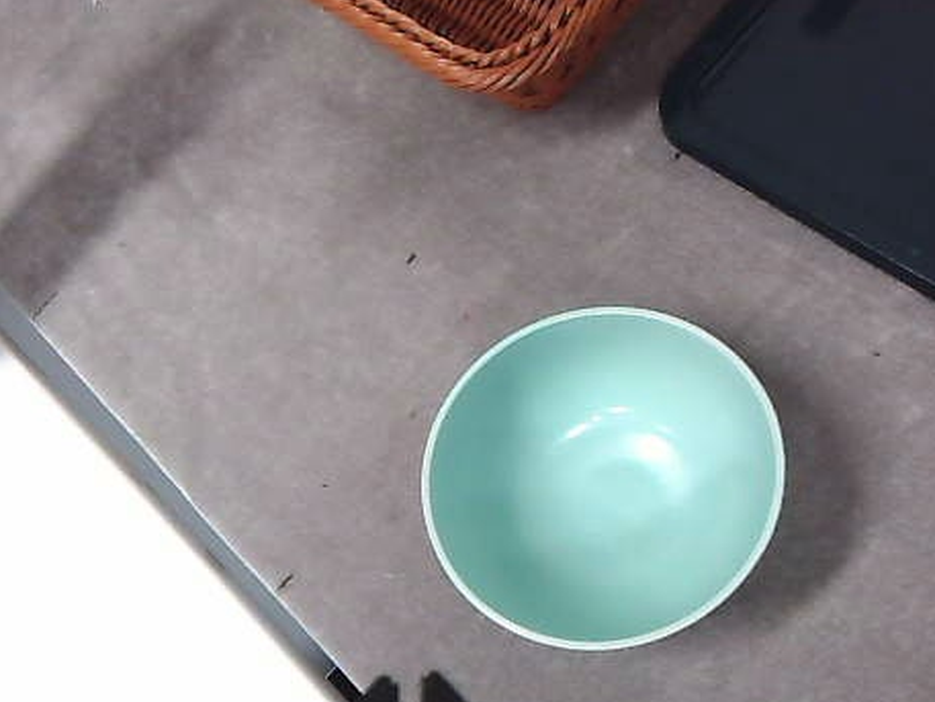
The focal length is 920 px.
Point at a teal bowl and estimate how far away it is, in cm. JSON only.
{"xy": [604, 475], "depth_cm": 36.2}
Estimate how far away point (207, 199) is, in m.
0.479
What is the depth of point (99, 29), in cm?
54.7
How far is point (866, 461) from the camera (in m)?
0.331
